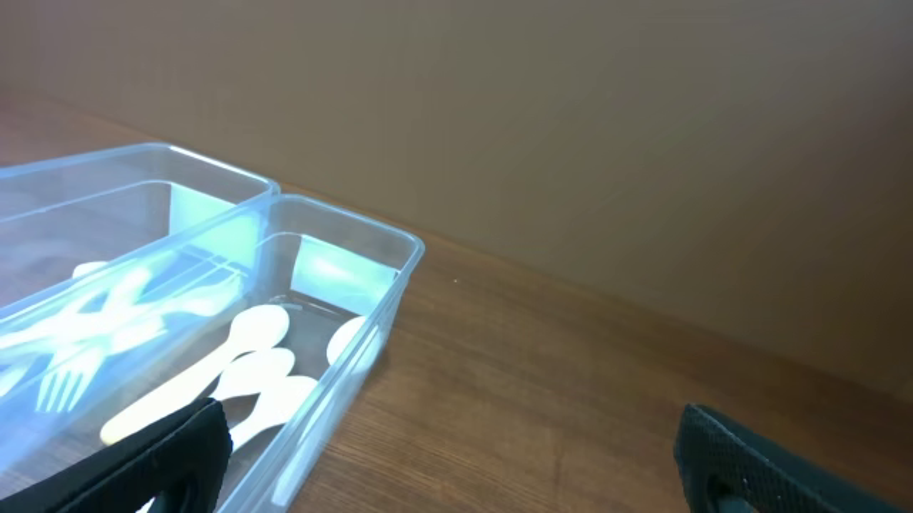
the white spoon located at (258, 332) lateral side relative to the gripper = left
forward end effector travel left to the white spoon located at (258, 332) (centimetres) = 23.3
